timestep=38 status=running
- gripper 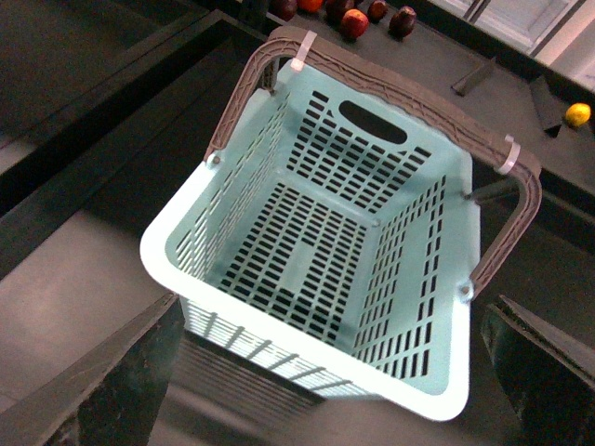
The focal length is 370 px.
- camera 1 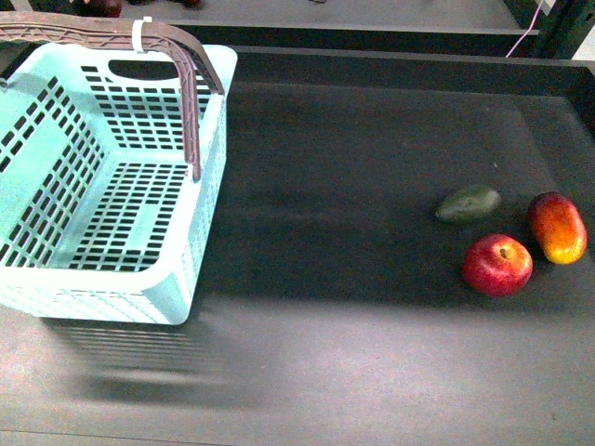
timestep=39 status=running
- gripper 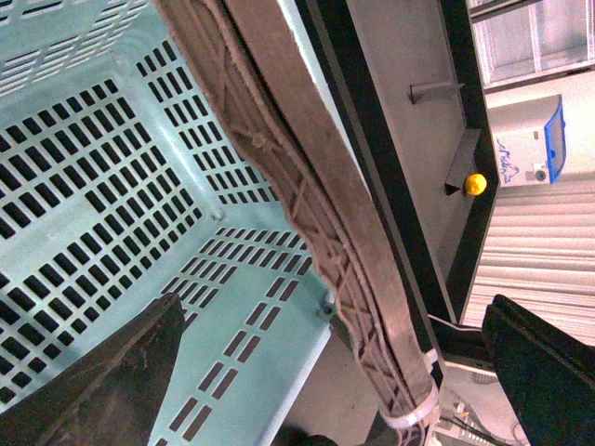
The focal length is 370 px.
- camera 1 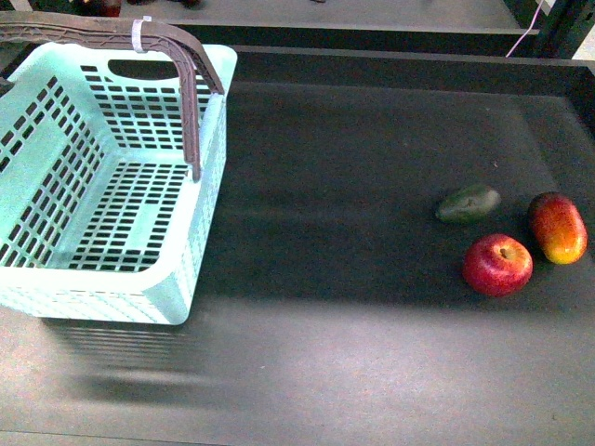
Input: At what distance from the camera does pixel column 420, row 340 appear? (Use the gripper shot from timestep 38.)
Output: about 36.2 cm
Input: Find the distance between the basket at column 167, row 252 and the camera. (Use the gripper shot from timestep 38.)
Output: about 29.1 cm
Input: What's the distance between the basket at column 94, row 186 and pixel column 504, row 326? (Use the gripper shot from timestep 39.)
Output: about 35.1 cm
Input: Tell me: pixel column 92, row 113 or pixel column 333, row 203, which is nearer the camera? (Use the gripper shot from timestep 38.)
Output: pixel column 92, row 113
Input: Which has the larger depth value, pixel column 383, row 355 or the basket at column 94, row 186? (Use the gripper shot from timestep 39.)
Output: the basket at column 94, row 186
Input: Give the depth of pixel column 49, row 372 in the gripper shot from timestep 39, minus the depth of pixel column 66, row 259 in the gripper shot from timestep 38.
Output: -11.9 cm
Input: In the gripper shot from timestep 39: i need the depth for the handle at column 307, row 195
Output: about 10.1 cm
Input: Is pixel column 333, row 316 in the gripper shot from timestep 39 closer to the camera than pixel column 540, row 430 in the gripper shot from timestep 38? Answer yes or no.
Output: no
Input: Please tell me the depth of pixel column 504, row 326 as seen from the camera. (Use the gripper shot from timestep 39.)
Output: about 9.1 cm
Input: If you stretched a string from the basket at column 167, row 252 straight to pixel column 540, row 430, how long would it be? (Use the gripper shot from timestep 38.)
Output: about 26.2 cm
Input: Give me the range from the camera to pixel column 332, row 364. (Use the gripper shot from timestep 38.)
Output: about 26.9 cm
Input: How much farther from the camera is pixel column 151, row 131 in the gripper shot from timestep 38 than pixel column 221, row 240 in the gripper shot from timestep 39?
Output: 17.1 cm
